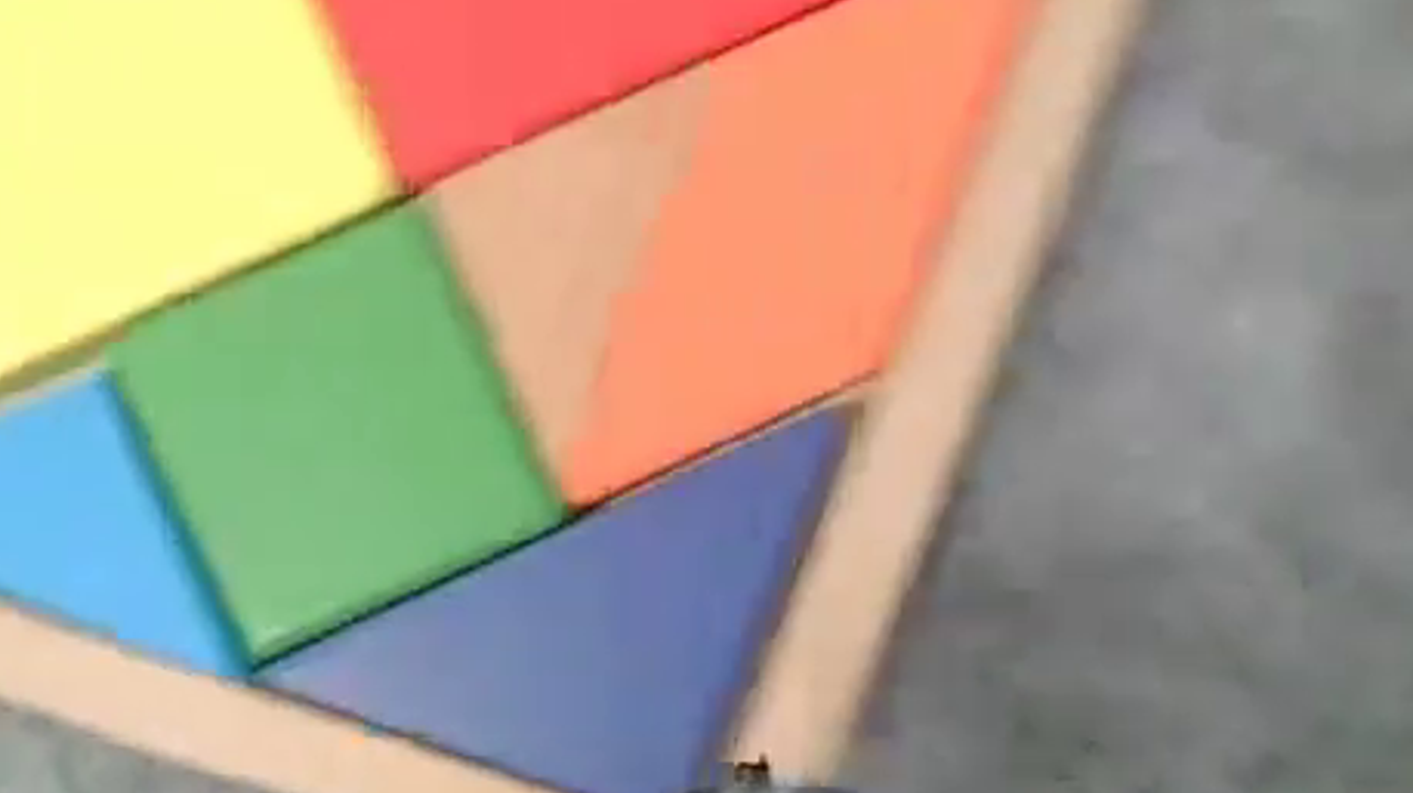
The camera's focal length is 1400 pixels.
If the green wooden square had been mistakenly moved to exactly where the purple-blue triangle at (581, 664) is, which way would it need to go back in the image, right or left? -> Left
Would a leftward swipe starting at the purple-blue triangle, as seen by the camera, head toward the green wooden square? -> Yes
